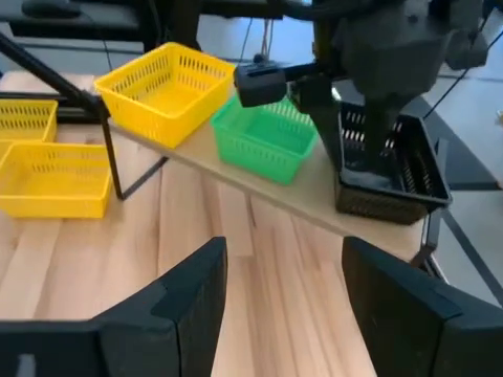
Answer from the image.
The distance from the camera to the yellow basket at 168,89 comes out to 489 mm.
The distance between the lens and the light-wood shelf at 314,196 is 390 mm.
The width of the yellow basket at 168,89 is 167 mm.
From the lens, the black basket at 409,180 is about 402 mm away.
